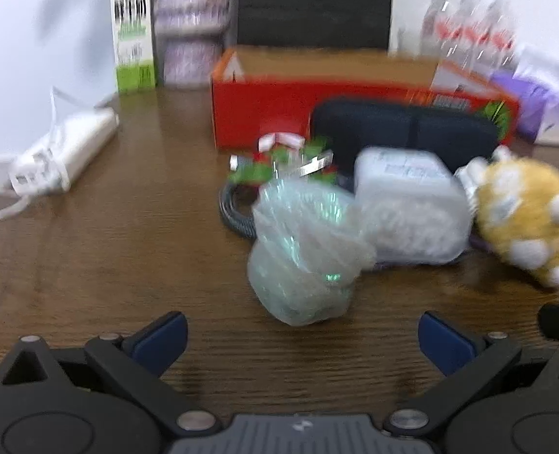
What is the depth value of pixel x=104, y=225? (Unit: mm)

240 mm

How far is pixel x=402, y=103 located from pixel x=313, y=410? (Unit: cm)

19.8 cm

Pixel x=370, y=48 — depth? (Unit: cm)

53.0 cm

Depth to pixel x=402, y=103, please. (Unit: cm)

22.9 cm

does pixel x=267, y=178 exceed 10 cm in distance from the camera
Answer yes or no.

yes

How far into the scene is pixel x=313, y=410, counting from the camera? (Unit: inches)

5.2 in

